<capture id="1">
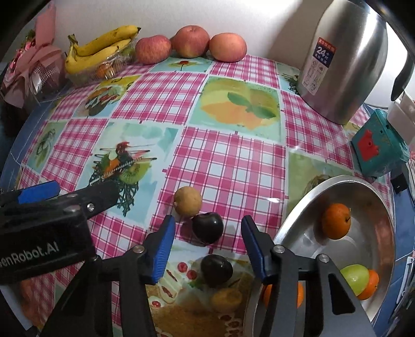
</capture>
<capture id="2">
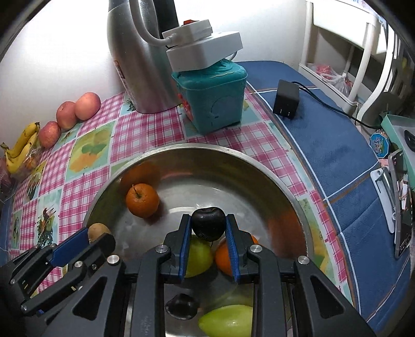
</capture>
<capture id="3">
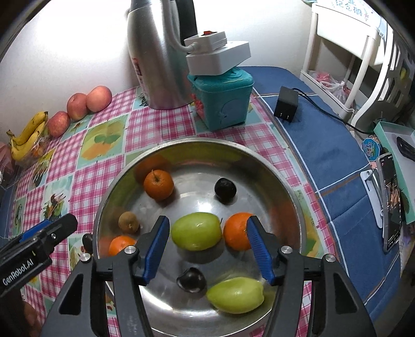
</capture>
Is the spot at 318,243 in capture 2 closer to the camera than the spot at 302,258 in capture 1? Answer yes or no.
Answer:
No
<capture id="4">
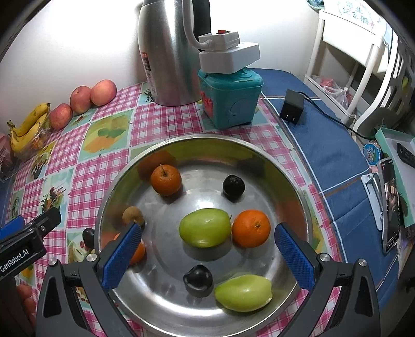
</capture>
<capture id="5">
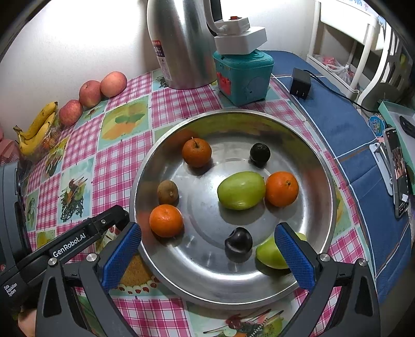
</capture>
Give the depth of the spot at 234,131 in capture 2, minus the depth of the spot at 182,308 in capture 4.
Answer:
3.7 inches
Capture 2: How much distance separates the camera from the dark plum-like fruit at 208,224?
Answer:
Approx. 4.3 inches
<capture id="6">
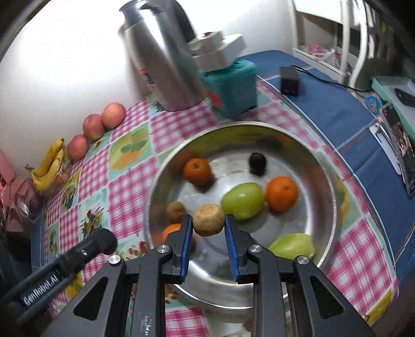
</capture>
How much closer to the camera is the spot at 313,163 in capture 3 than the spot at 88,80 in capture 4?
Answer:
3.3 inches
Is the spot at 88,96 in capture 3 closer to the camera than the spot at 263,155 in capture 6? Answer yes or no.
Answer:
No
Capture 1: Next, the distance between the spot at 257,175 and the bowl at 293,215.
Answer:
Approx. 2.4 inches
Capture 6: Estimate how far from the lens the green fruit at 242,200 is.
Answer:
Approx. 6.4 inches
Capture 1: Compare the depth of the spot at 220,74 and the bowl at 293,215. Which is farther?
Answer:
The spot at 220,74
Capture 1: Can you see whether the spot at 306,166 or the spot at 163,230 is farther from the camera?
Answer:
The spot at 306,166
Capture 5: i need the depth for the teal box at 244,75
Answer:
Approx. 7.5 inches
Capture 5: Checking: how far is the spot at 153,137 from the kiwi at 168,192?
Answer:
Approx. 4.5 inches
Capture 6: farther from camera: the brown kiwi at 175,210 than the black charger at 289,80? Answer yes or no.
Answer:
No
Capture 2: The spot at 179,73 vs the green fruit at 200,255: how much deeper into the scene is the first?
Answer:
Approx. 1.8 inches
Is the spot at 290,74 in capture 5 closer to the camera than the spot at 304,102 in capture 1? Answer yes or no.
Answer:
No
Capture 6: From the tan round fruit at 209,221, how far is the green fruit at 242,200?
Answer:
Approx. 2.4 inches
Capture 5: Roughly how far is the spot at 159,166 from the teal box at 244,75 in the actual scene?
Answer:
Approx. 6.9 inches
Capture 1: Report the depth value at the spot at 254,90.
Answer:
Approx. 8.4 inches
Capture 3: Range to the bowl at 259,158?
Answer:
Approx. 7.0 inches
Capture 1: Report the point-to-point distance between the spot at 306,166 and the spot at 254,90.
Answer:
Approx. 5.5 inches
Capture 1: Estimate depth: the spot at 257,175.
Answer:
Approx. 6.3 inches
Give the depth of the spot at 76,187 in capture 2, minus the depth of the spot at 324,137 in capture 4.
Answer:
-1.5 inches
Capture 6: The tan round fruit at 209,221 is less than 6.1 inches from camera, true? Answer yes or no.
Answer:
Yes
